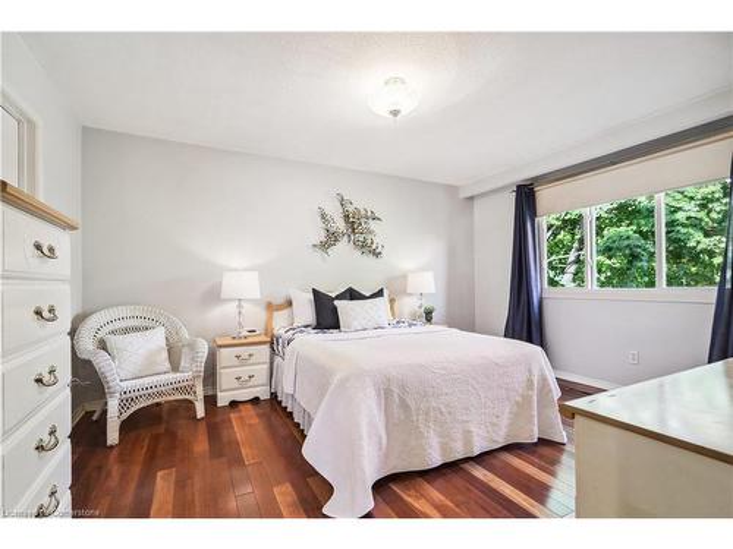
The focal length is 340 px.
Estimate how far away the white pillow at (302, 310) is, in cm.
345.7
